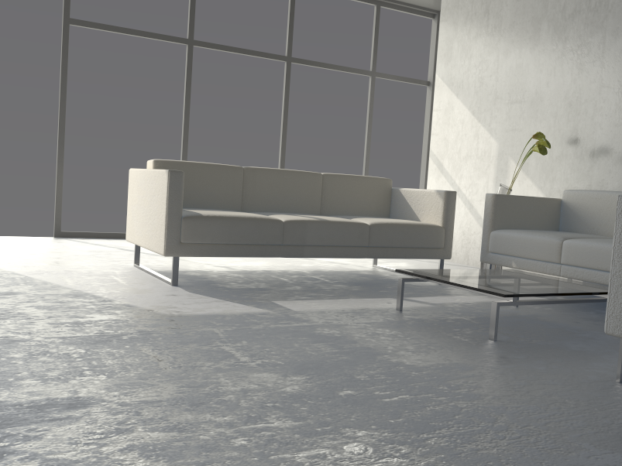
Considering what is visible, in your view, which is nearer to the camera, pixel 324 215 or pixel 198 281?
pixel 198 281

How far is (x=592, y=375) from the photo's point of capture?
7.26 ft

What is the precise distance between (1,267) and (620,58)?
3.98 m

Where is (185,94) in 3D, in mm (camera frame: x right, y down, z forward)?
(-1098, -1211, 6069)

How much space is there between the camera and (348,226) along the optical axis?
399 cm

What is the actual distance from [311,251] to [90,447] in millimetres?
2558

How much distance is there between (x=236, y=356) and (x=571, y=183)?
335 centimetres

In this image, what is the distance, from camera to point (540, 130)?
4990 mm

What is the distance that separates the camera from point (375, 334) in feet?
8.74

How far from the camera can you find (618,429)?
1693mm

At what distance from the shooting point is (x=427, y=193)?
14.8 ft

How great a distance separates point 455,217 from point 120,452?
473 cm

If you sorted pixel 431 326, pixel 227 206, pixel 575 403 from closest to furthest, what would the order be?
pixel 575 403
pixel 431 326
pixel 227 206

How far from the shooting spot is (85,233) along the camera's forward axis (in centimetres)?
577

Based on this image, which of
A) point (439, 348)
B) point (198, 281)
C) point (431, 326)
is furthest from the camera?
point (198, 281)

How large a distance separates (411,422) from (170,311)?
147 cm

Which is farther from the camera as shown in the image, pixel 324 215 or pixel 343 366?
pixel 324 215

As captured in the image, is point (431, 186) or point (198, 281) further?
point (431, 186)

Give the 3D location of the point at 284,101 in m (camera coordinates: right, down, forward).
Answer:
(-0.25, -1.25, 6.52)

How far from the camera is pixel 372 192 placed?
476cm

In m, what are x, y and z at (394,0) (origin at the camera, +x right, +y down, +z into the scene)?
(0.85, -2.36, 6.95)

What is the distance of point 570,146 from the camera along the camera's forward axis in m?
4.75

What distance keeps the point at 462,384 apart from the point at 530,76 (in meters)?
3.68
